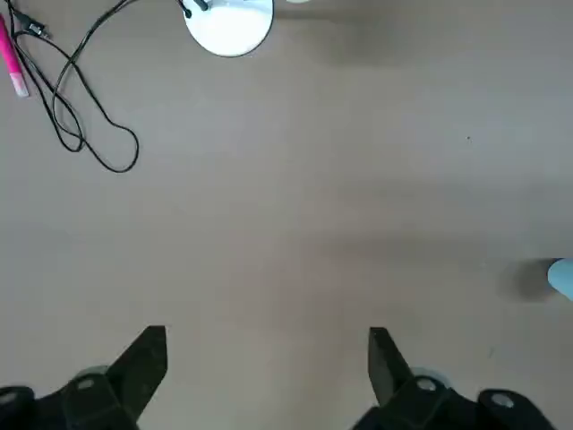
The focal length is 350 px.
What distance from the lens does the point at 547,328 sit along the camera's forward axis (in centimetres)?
63.1

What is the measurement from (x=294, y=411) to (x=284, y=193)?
16.81 inches

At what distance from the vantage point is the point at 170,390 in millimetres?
672

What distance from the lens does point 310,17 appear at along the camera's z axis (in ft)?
1.78

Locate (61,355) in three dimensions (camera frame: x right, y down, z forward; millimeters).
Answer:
(-437, 260, 663)

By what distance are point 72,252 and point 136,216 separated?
0.14 meters

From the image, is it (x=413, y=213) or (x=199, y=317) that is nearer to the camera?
(x=413, y=213)

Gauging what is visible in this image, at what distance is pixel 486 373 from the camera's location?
650mm

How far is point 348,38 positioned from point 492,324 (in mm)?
563

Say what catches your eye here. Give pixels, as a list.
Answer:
- blue cup (564, 277)

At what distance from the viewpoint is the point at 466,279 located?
61.8 cm

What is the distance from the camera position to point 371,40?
54.8cm

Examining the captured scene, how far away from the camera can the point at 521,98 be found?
55.9 cm

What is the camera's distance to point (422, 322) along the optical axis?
0.63m

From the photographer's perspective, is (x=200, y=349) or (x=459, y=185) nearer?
(x=459, y=185)

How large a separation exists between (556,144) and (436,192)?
208mm

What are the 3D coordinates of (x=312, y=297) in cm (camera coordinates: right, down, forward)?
(4.3, 14.1, 63.0)

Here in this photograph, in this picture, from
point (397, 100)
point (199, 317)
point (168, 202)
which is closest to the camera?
point (397, 100)
